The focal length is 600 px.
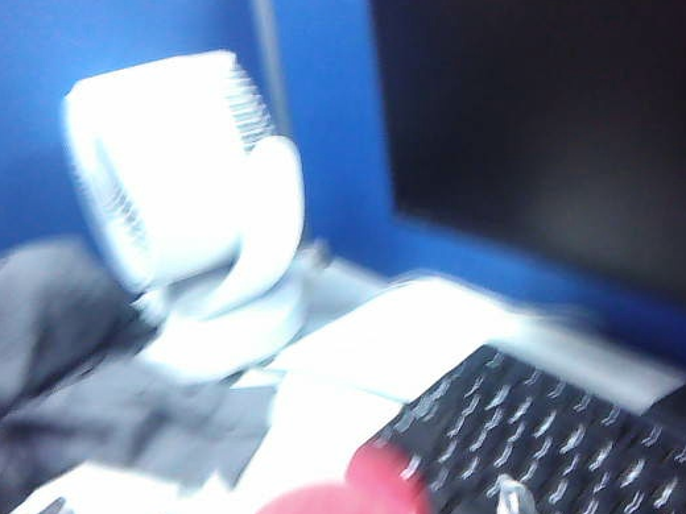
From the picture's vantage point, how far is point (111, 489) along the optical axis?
1.394ft

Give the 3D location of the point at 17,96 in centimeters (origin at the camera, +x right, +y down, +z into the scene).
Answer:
(-31.7, -15.6, 59.1)

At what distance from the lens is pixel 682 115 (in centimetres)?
26.3

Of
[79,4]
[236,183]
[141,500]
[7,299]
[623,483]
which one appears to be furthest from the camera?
[79,4]

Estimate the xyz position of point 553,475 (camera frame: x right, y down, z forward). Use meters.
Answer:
(0.122, 0.127, 0.348)

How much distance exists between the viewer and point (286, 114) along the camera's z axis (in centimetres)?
78.0

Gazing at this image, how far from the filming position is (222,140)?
20.52 inches

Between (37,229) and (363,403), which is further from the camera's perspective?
(37,229)

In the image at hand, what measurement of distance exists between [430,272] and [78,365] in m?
0.364

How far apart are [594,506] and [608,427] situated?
0.192ft

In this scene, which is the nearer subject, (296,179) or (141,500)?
(141,500)

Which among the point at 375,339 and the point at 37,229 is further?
the point at 37,229

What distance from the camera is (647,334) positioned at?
477 mm

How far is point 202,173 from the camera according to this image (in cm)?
51.1

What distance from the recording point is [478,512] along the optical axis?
341mm

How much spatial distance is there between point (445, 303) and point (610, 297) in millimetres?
152

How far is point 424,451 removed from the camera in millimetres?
386

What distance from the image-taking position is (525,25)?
12.00 inches

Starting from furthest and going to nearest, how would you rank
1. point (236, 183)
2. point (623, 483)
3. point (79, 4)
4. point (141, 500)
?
1. point (79, 4)
2. point (236, 183)
3. point (141, 500)
4. point (623, 483)

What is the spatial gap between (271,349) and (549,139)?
1.207 feet

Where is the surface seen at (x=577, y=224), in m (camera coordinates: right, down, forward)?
(0.127, -0.018, 0.328)

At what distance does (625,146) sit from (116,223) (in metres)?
0.444

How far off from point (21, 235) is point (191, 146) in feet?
0.810
